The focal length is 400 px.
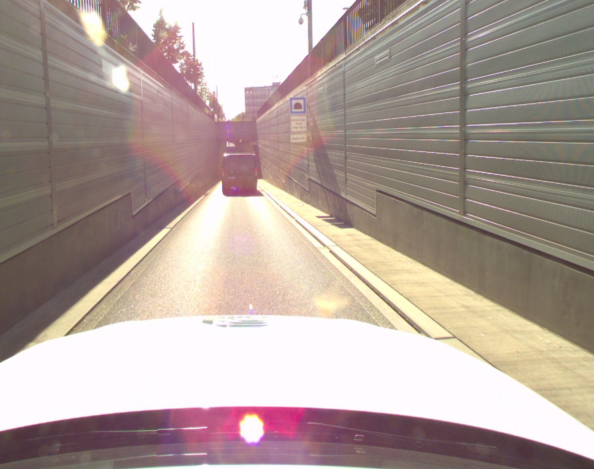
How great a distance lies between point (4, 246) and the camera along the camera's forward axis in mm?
3391

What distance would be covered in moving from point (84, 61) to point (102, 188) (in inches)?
78.7

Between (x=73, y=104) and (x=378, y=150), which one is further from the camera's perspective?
(x=378, y=150)

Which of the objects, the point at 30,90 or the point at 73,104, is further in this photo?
the point at 73,104

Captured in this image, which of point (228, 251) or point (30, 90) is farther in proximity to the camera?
point (228, 251)

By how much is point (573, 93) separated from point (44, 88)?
506 cm

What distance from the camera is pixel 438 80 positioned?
17.4ft

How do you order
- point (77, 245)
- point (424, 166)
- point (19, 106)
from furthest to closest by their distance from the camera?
1. point (424, 166)
2. point (77, 245)
3. point (19, 106)

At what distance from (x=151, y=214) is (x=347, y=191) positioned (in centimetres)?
496

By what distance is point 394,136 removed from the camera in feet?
22.5

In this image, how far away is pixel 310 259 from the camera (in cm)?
673

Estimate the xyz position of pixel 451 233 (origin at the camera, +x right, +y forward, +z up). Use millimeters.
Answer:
(1860, 5457, 63)

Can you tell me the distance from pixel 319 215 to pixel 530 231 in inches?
313

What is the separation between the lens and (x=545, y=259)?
4.00 meters

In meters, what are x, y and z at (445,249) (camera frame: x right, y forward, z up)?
(1.85, 5.71, -0.14)

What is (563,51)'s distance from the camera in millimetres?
3436

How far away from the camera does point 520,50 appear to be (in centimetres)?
389

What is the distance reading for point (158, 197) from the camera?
1090 centimetres

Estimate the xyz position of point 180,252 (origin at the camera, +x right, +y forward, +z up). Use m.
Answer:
(-2.11, 7.10, -0.33)

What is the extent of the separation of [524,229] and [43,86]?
5179mm

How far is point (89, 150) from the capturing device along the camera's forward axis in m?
5.50

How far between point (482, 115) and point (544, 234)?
1388mm

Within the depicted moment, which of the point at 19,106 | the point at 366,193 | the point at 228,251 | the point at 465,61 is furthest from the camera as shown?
the point at 366,193
